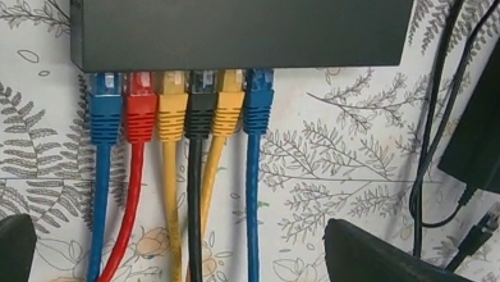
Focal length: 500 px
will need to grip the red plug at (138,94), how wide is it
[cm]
about 1.4 centimeters
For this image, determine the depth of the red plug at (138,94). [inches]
about 8.2 inches
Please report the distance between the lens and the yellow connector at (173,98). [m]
about 0.215 meters
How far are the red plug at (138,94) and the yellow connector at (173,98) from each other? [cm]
about 1.6 centimeters
